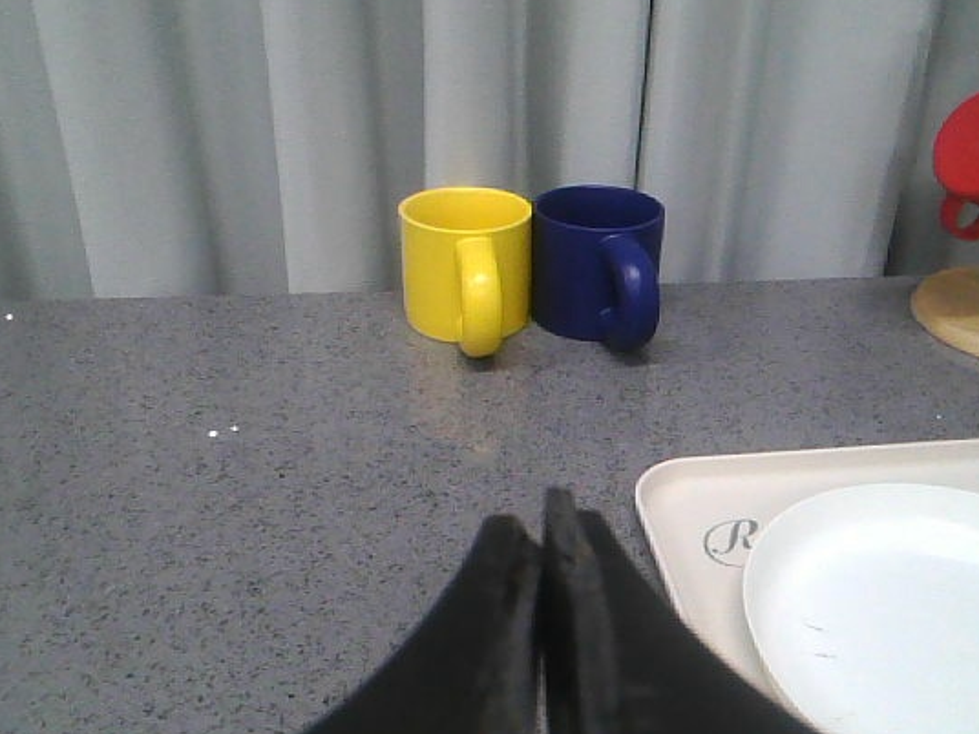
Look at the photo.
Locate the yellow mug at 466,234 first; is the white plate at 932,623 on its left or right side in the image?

right

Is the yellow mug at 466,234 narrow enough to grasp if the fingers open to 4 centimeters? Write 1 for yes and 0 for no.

0

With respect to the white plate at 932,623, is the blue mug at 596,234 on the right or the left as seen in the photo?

left

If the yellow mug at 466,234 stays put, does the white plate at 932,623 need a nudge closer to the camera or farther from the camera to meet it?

farther

